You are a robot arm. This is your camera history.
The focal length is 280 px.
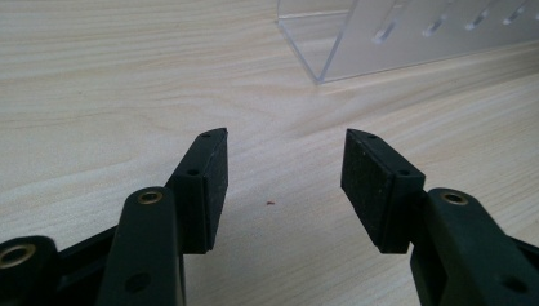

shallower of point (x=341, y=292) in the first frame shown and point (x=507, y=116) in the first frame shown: Point (x=341, y=292) in the first frame shown
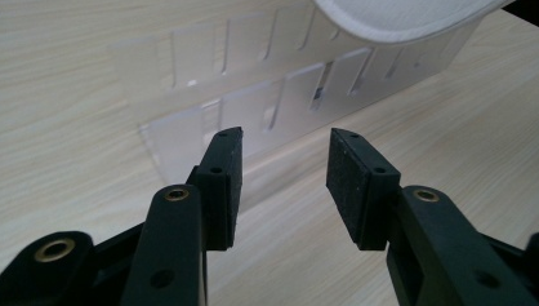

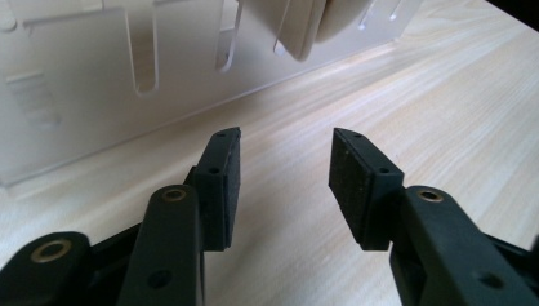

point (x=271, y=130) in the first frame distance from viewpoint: 0.147 m
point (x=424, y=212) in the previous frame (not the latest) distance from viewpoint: 0.067 m
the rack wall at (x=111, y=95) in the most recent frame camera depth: 0.111 m
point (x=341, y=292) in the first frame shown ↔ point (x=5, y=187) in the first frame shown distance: 0.138 m
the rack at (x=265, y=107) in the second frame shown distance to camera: 0.159 m
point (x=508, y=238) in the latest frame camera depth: 0.159 m
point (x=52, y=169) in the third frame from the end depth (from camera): 0.116 m
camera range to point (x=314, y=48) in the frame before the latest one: 0.259 m
